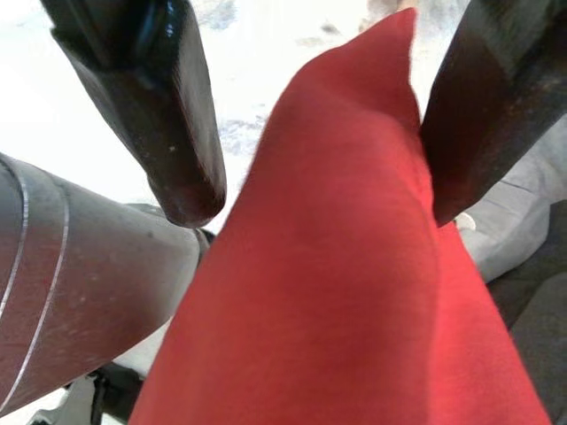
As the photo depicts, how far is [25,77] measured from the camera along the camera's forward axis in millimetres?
615

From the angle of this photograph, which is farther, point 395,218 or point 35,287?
point 35,287

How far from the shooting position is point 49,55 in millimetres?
608

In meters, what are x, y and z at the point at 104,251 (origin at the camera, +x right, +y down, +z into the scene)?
(-0.065, 0.013, 0.125)

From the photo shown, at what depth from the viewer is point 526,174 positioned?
22.41 inches

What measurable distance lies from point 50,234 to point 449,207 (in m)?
0.11

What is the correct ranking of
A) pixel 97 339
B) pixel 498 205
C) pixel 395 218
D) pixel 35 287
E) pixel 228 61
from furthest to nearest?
pixel 228 61
pixel 498 205
pixel 97 339
pixel 35 287
pixel 395 218

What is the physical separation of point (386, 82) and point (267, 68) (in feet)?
2.10

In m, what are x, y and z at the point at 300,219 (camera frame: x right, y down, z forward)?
(0.003, 0.001, 0.066)

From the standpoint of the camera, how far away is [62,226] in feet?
0.36

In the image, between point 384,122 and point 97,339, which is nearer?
point 384,122

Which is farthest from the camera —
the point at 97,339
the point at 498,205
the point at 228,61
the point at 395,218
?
the point at 228,61

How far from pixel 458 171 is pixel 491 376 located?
47 mm

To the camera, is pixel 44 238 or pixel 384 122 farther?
pixel 44 238

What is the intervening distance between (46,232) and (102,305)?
0.04 meters

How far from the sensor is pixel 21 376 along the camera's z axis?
10.3cm

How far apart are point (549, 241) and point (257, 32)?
2.056 ft

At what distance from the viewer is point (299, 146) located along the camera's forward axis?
0.246 ft

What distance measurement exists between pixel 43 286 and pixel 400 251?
0.10 metres

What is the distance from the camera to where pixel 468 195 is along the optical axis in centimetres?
7.5

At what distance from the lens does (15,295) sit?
9.3 centimetres

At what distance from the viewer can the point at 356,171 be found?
2.66 inches

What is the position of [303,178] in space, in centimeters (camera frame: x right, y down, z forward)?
(0.3, -0.8, 7.0)
